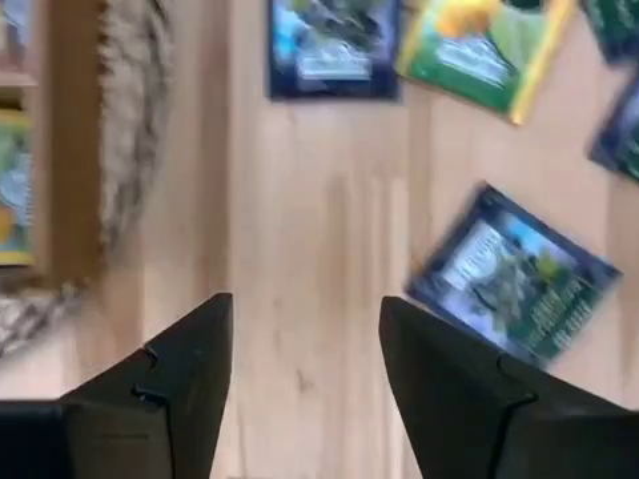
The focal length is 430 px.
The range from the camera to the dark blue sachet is 206 mm.
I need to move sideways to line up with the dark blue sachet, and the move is 101 mm right.
